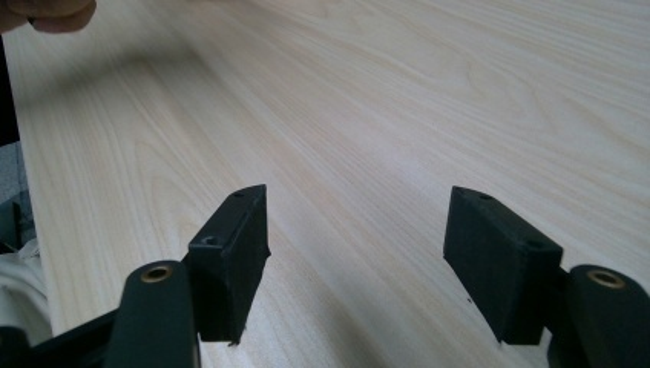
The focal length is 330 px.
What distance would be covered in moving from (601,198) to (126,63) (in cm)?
33.0

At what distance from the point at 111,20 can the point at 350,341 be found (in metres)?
0.387

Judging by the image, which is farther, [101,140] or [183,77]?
[183,77]

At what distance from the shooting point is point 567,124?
0.156 meters

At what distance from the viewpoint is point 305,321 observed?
12.7 cm

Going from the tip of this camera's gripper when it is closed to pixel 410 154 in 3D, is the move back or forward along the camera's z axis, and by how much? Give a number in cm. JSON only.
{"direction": "forward", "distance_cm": 5.2}

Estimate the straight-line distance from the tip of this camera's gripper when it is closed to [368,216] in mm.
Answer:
38

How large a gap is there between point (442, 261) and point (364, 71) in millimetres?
130

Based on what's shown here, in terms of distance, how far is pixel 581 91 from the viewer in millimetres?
167

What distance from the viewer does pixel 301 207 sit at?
0.519 ft

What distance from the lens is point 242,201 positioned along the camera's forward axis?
0.289 feet

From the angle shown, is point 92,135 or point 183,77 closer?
point 92,135

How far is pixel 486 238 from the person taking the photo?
0.076 meters

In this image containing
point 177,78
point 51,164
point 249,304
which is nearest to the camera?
point 249,304

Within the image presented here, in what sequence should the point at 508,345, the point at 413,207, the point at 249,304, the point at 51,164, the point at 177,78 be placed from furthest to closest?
the point at 177,78, the point at 51,164, the point at 413,207, the point at 508,345, the point at 249,304

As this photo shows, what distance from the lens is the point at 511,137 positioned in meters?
0.159

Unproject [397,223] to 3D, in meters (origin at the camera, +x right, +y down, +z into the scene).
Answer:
(0.032, 0.017, 0.144)

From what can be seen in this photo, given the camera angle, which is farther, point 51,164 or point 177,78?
point 177,78

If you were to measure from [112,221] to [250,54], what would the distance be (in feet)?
0.486

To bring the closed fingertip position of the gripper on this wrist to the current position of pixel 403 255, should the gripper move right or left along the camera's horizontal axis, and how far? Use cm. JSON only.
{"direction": "right", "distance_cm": 2.3}

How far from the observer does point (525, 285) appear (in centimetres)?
6.3

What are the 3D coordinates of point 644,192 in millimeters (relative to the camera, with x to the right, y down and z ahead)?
(126, 3, 131)

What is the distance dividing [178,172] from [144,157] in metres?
0.031

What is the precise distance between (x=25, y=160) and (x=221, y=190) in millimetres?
159

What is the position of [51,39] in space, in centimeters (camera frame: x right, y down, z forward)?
(-27.9, -14.8, 33.8)

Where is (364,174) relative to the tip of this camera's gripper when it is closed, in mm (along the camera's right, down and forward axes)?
(10, -11, 50)

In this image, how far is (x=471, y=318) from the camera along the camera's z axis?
0.117 metres
